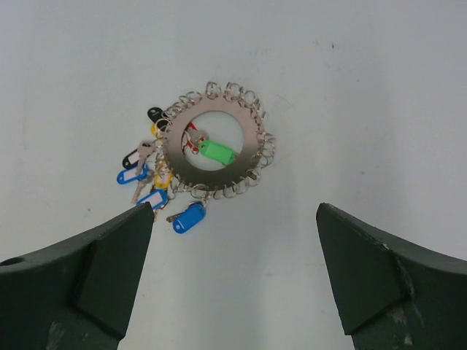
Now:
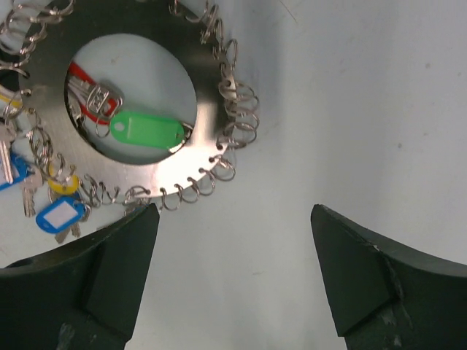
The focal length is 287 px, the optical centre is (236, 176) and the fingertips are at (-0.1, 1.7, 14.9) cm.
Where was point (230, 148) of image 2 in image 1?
[258, 167]
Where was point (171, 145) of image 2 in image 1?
[226, 162]
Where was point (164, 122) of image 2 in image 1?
[225, 148]
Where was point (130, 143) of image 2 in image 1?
[206, 156]
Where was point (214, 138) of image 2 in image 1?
[250, 160]
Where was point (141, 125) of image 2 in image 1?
[214, 147]
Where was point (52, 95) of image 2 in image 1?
[177, 134]
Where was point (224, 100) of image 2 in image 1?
[258, 140]
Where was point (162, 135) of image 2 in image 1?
[223, 154]
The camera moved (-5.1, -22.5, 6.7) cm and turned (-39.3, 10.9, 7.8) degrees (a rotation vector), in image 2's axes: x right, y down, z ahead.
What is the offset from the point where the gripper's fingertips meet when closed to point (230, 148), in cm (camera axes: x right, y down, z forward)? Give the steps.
In image 1: (258, 167)
Lens distortion: small
Without the rotation = (258, 167) rotated by (39.3, -10.9, -7.8) degrees = (180, -75)
Disparity in y = -75 - 148 = -223 px
Pixels from centre = -75 - 176 = -251 px
Depth = (focal length * move down - pixels from centre * move ahead) / disparity = (287 * (-22.5) - (-251) * 6.7) / (-223) = (-6457.5 - (-1681.7)) / (-223) = -4775.8 / (-223) = 21.4 cm
Right of the camera = (x - centre x) * depth / focal length = (230 - 236) * 21.4 / 287 = -0.4 cm
Down from the camera = (y - centre y) * depth / focal length = (148 - 176) * 21.4 / 287 = -2.1 cm
Offset = (right, down, depth) - fingertips = (-0.4, -2.1, 21.4) - (-0.1, 1.7, 14.9) = (-0.3, -3.8, 6.5) cm
Between the fingers? no
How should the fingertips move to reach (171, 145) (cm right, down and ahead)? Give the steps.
In image 1: (226, 162)
Lens distortion: small
Without the rotation = (226, 162) rotated by (39.3, -10.9, -7.8) degrees = (134, -81)
Disparity in y = -81 - 145 = -226 px
Pixels from centre = -81 - 176 = -257 px
Depth = (focal length * move down - pixels from centre * move ahead) / disparity = (287 * (-22.5) - (-257) * 6.7) / (-226) = (-6457.5 - (-1721.9)) / (-226) = -4735.6 / (-226) = 21.0 cm
Right of the camera = (x - centre x) * depth / focal length = (171 - 236) * 21.0 / 287 = -4.8 cm
Down from the camera = (y - centre y) * depth / focal length = (145 - 176) * 21.0 / 287 = -2.3 cm
Offset = (right, down, depth) - fingertips = (-4.8, -2.3, 21.0) - (-0.1, 1.7, 14.9) = (-4.7, -4.0, 6.1) cm
Between the fingers? no
